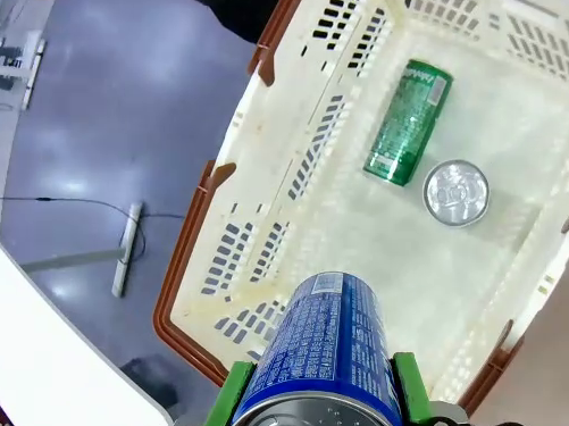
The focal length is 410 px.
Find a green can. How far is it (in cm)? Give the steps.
Pixel: (413, 109)
Edges: (387, 113), (431, 132)
Apparent span = √((431 - 387)² + (132 - 113)²) = 48 px
Actual span ≈ 4.8 cm
Distance = focal length · actual span / apparent span = 410 · 4.8 / 48 = 41.0 cm
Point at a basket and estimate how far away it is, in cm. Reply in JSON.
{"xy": [550, 66], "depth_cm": 31.9}
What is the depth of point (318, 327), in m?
0.14
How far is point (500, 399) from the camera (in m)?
0.43
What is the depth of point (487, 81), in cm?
38.9
